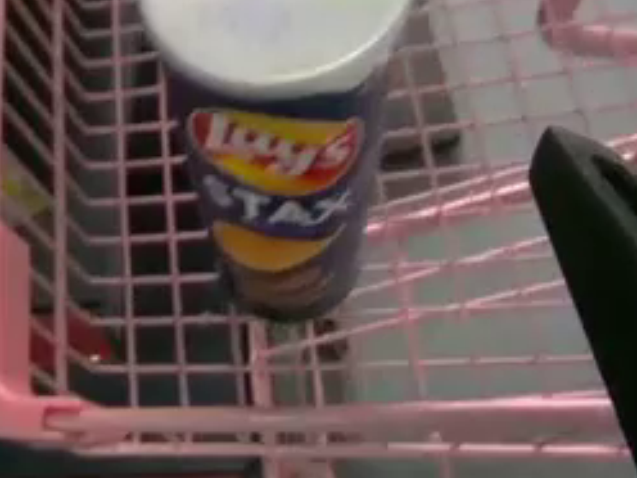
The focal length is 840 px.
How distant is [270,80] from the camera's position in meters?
0.202

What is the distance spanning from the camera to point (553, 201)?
126 mm

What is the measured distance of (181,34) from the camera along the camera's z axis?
206mm

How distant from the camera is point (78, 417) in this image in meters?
0.262

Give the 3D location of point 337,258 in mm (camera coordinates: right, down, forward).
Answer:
(6, 7, 329)

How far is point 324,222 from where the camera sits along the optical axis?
0.941 feet

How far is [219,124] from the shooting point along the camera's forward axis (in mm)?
237

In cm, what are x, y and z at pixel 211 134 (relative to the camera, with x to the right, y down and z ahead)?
(-3.1, -3.0, 24.5)

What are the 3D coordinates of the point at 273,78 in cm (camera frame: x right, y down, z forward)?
(-1.1, -3.8, 20.2)

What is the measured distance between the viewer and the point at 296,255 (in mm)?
311

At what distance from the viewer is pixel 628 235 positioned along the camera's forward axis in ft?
0.349

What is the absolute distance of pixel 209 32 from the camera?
0.676 feet
